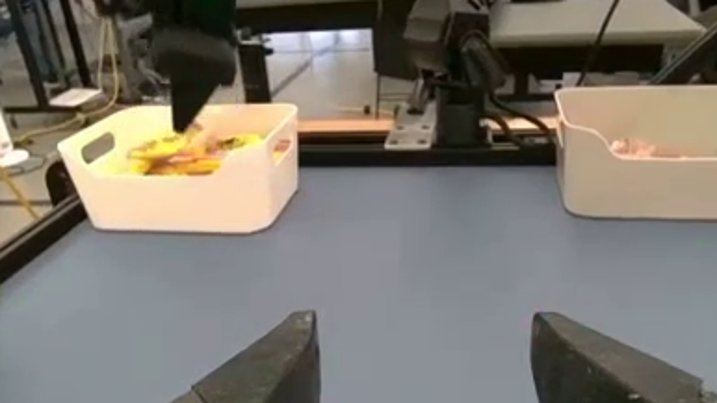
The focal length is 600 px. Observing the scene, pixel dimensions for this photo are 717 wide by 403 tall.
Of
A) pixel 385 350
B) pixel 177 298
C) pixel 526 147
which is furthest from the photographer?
pixel 526 147

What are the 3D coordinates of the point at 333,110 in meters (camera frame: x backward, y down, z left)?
(-3.576, -0.526, 0.144)

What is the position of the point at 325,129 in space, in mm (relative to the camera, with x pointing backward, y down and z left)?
(-751, -88, 39)

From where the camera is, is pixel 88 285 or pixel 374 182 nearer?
pixel 88 285

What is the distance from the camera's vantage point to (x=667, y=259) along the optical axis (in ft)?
1.436

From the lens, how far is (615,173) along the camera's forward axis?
1.590 ft

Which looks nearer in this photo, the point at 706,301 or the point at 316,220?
the point at 706,301

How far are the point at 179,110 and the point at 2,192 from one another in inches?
116.61

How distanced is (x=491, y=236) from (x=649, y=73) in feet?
2.016

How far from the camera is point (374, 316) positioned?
40.3 cm

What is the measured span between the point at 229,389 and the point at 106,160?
1.898 feet

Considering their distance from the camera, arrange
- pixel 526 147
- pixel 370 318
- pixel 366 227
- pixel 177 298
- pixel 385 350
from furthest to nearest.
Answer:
1. pixel 526 147
2. pixel 366 227
3. pixel 177 298
4. pixel 370 318
5. pixel 385 350

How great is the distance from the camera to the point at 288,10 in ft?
3.435

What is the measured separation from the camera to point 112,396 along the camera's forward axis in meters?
0.347

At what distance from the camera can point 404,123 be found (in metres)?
0.727

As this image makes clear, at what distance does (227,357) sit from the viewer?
1.227 ft

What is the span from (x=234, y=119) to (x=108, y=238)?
17.1 cm

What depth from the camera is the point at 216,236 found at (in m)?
0.535

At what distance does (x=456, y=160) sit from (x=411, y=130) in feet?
0.270

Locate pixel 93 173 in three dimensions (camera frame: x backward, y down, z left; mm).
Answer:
(-532, -24, 230)

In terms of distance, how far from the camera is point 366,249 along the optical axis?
491mm

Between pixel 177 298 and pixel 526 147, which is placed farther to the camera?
pixel 526 147

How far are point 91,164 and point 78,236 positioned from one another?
73 mm
